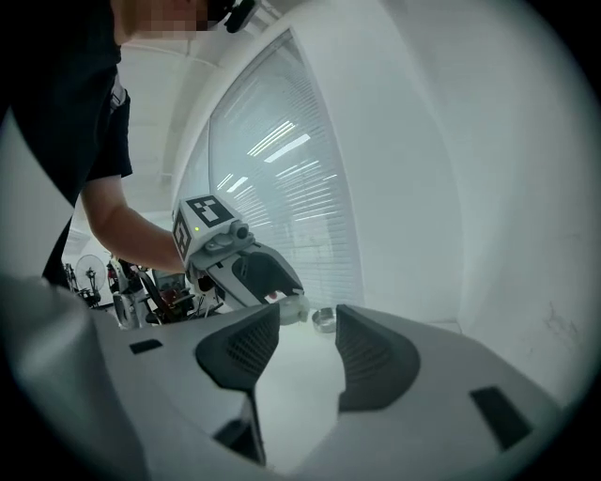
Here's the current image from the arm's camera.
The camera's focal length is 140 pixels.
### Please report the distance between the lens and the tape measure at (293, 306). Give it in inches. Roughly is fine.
6 in

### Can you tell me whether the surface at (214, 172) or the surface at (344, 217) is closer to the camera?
the surface at (344, 217)

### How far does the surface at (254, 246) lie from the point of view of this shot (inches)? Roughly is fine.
8 in

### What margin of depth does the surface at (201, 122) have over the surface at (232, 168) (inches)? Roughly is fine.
16 in

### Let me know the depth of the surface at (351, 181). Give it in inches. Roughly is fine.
16 in

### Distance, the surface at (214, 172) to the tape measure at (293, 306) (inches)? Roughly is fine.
51 in

